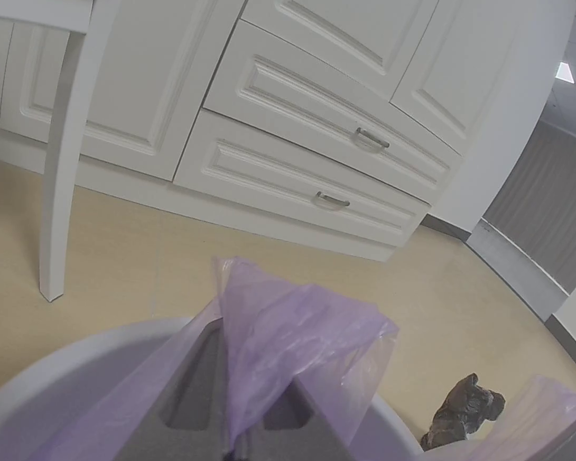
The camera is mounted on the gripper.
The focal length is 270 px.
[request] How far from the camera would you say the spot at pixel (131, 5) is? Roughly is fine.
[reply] About 31 centimeters
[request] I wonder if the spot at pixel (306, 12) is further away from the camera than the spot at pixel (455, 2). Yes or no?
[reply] No
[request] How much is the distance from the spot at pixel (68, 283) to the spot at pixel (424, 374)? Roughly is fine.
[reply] About 74 centimeters
